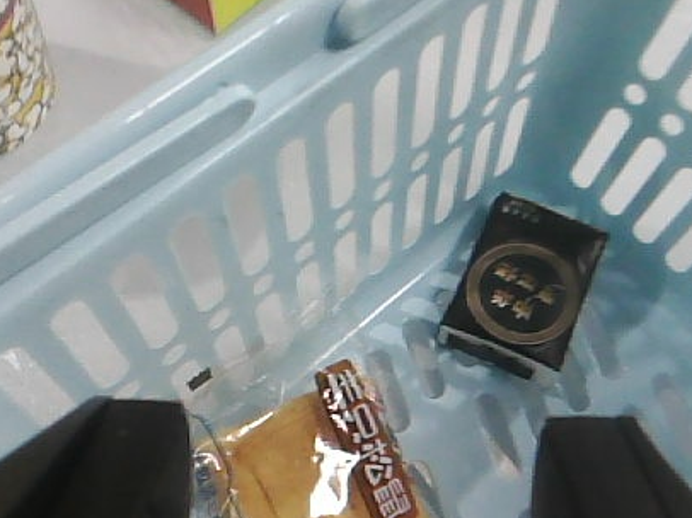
What distance separates the spot at pixel x=501, y=62 from the camera? (in inches) 12.0
What's the depth of the spot at pixel x=534, y=53 in this frame? (in inches) 12.5
From this vantage point, how far off is the spot at pixel x=200, y=333? (in inches) 11.2
What distance is the spot at pixel x=605, y=38 from the camera at? (in inches) 12.5
What depth does the camera see the spot at pixel x=622, y=261 at? (in inches) 15.4
Which of these is closer to the viewer: the spot at pixel x=266, y=251 or the spot at pixel x=583, y=459? spot at pixel x=583, y=459
From the spot at pixel x=501, y=62, how far is the spot at pixel x=622, y=261? (in inches) 5.3
I want to know how far the spot at pixel x=605, y=38 is from the spot at pixel x=534, y=53. (in inches) 1.1
